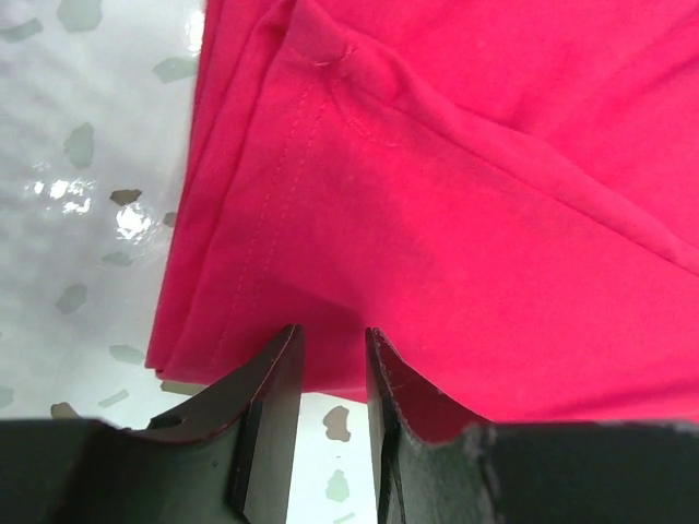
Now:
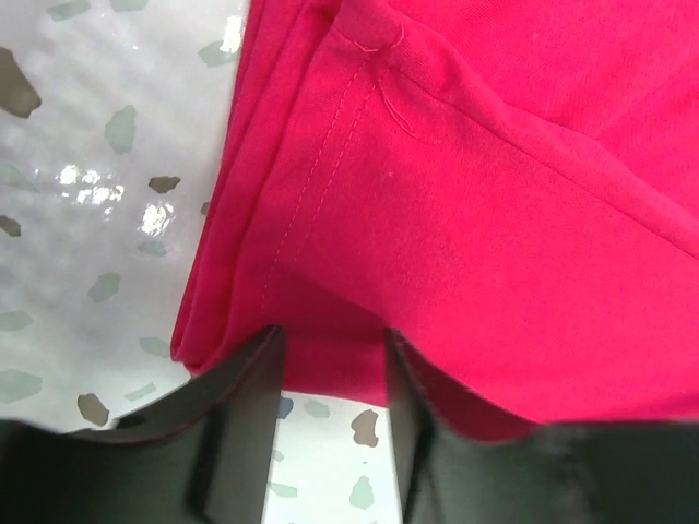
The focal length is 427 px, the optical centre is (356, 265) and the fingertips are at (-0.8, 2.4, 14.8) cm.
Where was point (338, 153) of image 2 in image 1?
[299, 160]
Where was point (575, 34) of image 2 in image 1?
[519, 39]
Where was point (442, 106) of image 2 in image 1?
[395, 113]
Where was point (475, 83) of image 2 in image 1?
[425, 91]
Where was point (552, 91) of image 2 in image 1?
[500, 94]
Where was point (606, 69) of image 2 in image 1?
[552, 70]
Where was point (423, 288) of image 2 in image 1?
[390, 286]
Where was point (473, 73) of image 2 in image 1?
[422, 82]
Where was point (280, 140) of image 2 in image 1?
[241, 150]
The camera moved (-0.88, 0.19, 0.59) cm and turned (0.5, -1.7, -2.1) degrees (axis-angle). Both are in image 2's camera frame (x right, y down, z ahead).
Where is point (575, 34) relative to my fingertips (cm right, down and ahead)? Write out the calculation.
In image 1: (519, 39)
Lens distortion: small
With the camera's turn undone = (519, 39) rotated by (-0.5, 1.7, 2.1) degrees = (541, 47)
Parallax in x = 541 − 575 = -34 px
Pixels from centre = 541 − 356 = 185 px
Depth = (focal length × move right − pixels from centre × move ahead) ÷ parallax = (427 × (-0.88) − 185 × 0.59) ÷ (-34) = (-375.76 − 109.15) ÷ (-34) = -484.91 ÷ (-34) = 14.3 cm
Right of the camera ≈ 7.4 cm
Down from the camera ≈ -7.9 cm
From the fingertips = (right, down, depth) − fingertips = (7.4, -7.9, 14.3) − (-0.8, 2.4, 14.8) = (8.2, -10.3, -0.5) cm
If I closed now, would that point be between the fingertips? no
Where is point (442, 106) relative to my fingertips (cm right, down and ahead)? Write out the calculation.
In image 1: (395, 113)
Lens distortion: small
With the camera's turn undone = (395, 113) rotated by (-0.5, 1.7, 2.1) degrees = (413, 118)
Parallax in x = 413 − 442 = -29 px
Pixels from centre = 413 − 356 = 57 px
Depth = (focal length × move right − pixels from centre × move ahead) ÷ parallax = (427 × (-0.88) − 57 × 0.59) ÷ (-29) = (-375.76 − 33.63) ÷ (-29) = -409.39 ÷ (-29) = 14.1 cm
Right of the camera = (x − centre x) × depth ÷ focal length = (442 − 356) × 14.1 ÷ 427 = 2.8 cm
Down from the camera = (y − centre y) × depth ÷ focal length = (106 − 265) × 14.1 ÷ 427 = -5.3 cm
From the fingertips = (right, down, depth) − fingertips = (2.8, -5.3, 14.1) − (-0.8, 2.4, 14.8) = (3.6, -7.7, -0.7) cm
If I closed now, would that point be between the fingertips? no
